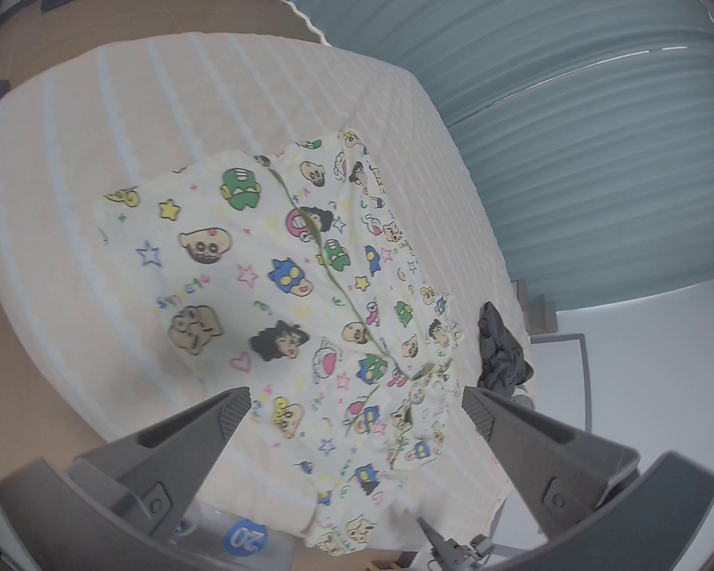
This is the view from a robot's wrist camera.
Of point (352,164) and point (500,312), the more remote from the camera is point (500,312).
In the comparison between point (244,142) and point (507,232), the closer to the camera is point (244,142).
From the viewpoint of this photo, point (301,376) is 10 inches away.
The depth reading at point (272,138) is 11 inches.
